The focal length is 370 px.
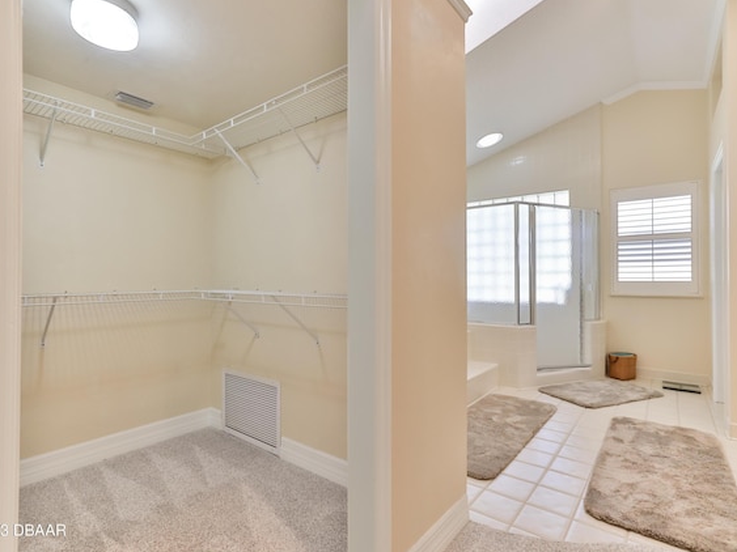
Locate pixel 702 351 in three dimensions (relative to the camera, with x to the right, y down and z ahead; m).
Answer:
(3.14, 0.71, 3.41)

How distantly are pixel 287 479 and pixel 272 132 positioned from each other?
191 centimetres

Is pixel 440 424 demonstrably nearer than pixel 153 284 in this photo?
Yes

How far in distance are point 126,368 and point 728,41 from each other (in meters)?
4.25

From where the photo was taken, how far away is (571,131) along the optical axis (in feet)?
13.0

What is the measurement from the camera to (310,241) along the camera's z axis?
204 cm

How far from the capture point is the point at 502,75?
2856 millimetres

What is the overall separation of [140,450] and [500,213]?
3424 millimetres

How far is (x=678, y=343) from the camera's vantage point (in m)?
3.51

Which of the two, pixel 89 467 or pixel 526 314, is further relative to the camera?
pixel 526 314

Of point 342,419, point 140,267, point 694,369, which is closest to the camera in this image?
point 342,419

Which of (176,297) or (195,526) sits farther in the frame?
(176,297)

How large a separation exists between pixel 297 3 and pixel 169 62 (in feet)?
2.53

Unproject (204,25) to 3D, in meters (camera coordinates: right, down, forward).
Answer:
(-0.70, -1.07, 1.62)

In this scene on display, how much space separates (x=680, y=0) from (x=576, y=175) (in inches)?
65.8

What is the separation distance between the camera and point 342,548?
4.64ft

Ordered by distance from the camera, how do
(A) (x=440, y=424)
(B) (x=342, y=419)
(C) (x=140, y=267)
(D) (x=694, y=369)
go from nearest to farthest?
(A) (x=440, y=424) → (B) (x=342, y=419) → (C) (x=140, y=267) → (D) (x=694, y=369)

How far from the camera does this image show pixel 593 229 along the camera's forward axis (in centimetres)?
384

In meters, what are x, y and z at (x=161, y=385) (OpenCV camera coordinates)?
(-1.33, 0.70, 2.44)

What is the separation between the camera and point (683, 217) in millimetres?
3450

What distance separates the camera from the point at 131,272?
2299mm

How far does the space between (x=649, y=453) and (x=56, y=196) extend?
11.8ft

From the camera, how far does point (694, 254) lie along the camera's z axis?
135 inches
